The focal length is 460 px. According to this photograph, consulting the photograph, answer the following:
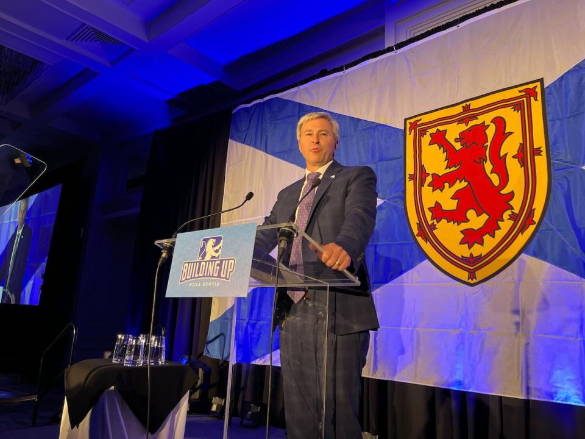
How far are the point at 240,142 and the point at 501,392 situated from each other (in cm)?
311

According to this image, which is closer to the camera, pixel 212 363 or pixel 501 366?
pixel 501 366

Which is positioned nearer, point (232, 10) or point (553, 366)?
point (553, 366)

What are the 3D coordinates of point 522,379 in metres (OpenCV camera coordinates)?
(1.23, 0.86, 2.43)

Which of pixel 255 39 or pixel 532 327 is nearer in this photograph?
pixel 532 327

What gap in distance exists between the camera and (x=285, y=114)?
410cm

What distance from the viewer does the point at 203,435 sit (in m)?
3.26

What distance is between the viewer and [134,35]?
439 centimetres

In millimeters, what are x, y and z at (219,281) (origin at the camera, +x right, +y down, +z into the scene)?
(-240, 202, 1490)

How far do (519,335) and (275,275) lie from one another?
157 centimetres

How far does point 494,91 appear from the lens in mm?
2871

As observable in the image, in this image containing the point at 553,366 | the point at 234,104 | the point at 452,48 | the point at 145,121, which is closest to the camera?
the point at 553,366

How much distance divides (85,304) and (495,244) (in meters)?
5.84

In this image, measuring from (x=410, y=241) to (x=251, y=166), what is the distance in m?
1.82

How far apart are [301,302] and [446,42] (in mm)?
2274

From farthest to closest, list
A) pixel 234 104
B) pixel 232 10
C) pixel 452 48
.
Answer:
pixel 234 104 → pixel 232 10 → pixel 452 48

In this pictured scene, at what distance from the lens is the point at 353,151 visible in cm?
349

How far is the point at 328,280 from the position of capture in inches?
66.7

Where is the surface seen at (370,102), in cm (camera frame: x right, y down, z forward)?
(60, -89, 349)

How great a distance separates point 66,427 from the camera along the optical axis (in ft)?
7.06

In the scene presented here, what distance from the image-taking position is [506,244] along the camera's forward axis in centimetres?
263

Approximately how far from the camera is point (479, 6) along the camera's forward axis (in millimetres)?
3328

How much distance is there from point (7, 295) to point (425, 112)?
7186mm
